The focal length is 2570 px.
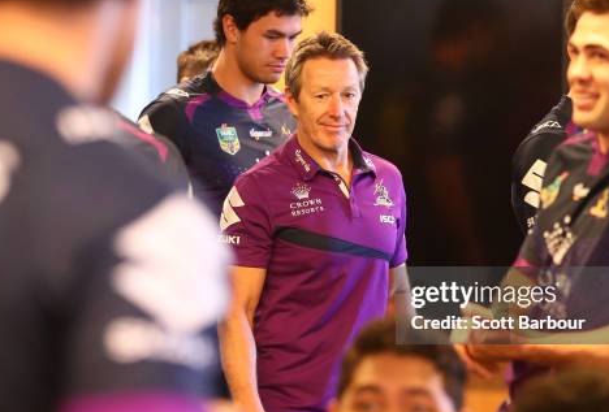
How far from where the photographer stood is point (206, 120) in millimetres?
8600

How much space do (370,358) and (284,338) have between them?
88.8 inches

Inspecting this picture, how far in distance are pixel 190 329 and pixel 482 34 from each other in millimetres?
7963

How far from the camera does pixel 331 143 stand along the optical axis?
7371 mm

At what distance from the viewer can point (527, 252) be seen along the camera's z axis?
17.5ft

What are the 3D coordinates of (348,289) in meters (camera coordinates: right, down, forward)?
(0.12, 0.23, 7.22)

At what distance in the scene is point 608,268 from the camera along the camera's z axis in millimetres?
4910

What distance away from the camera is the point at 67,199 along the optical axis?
161 centimetres

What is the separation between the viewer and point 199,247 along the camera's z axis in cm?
168

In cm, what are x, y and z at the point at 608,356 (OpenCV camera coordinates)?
(58, 29, 493)

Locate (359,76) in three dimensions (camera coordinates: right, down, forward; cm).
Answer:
(16, -39, 760)

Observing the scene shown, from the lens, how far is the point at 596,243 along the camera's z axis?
4.90m

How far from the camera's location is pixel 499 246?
31.0 ft

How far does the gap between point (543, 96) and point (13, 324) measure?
7.88m

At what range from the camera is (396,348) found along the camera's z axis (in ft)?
16.4

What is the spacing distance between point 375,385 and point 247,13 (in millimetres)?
4070

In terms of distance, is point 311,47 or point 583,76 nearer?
point 583,76

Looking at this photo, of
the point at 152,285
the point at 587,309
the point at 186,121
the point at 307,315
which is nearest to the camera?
the point at 152,285

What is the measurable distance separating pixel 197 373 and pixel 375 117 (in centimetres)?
797

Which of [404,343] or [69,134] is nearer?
[69,134]

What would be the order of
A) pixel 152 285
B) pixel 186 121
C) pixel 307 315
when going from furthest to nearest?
1. pixel 186 121
2. pixel 307 315
3. pixel 152 285

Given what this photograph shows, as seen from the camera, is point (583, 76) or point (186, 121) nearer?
point (583, 76)

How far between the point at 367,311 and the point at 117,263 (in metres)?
5.69
